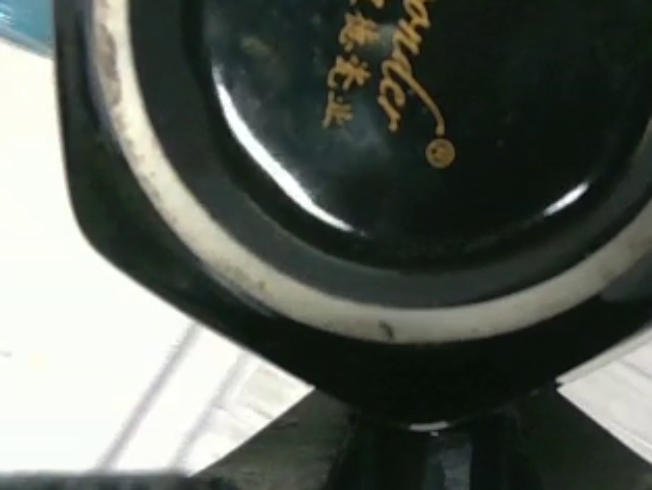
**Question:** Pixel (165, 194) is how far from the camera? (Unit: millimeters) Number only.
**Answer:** 63

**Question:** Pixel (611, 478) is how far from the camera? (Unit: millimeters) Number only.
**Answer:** 75

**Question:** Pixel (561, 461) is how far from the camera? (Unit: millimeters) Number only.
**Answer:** 81

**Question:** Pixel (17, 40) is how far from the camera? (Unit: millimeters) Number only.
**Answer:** 428

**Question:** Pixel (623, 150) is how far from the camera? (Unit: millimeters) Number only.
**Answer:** 57

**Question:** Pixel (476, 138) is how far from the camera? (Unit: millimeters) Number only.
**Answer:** 59

